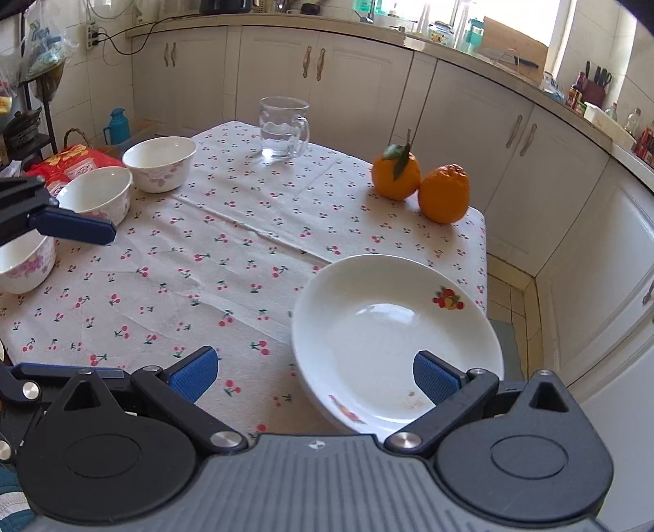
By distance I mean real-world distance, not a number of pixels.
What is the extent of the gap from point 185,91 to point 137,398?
1.704 metres

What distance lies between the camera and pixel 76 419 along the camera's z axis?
0.164 feet

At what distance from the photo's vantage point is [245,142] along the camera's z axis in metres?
0.516

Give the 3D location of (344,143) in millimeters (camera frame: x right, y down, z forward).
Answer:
(114, -572, 1169)

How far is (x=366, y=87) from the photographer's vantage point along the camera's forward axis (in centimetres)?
97.4

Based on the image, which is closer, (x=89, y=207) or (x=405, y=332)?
(x=405, y=332)

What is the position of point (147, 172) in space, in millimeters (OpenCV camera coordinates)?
(-214, -137, 326)

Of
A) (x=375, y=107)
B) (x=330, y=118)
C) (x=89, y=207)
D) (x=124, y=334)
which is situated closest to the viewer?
(x=124, y=334)

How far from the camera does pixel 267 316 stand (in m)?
0.273

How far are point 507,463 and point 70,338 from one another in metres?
0.315

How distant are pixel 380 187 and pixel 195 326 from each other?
330 millimetres

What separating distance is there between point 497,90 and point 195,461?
3.888 ft

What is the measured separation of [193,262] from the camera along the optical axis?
0.302 metres

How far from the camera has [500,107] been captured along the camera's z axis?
2.610ft

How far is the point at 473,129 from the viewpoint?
900 millimetres

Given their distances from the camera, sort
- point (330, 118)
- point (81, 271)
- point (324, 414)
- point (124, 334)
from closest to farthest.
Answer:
1. point (324, 414)
2. point (124, 334)
3. point (81, 271)
4. point (330, 118)

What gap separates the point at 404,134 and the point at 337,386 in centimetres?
108.3

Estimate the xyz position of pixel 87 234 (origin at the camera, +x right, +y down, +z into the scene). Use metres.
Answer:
(-0.144, -0.030, 0.150)

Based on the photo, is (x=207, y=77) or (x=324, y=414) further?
(x=207, y=77)

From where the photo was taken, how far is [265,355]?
0.246 meters

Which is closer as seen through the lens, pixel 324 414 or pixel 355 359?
pixel 324 414

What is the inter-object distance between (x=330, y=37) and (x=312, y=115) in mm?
354

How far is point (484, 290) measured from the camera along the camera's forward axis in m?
0.350
